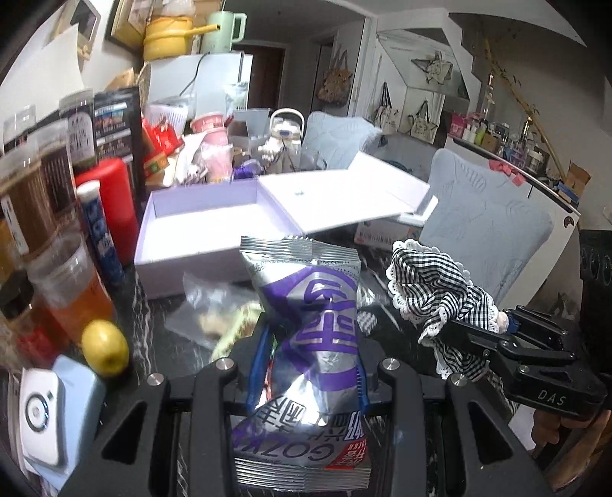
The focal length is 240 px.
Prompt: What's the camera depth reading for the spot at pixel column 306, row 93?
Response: 275.8 centimetres

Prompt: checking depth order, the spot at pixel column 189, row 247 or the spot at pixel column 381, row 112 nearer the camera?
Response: the spot at pixel column 189, row 247

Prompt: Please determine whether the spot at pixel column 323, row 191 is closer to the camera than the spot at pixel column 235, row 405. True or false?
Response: false

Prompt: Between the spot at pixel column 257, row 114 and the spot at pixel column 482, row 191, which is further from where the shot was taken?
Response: the spot at pixel column 257, row 114

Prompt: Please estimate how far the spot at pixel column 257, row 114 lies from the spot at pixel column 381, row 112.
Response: 165.1 centimetres

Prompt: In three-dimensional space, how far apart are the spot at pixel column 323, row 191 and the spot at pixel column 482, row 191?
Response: 51.5 centimetres

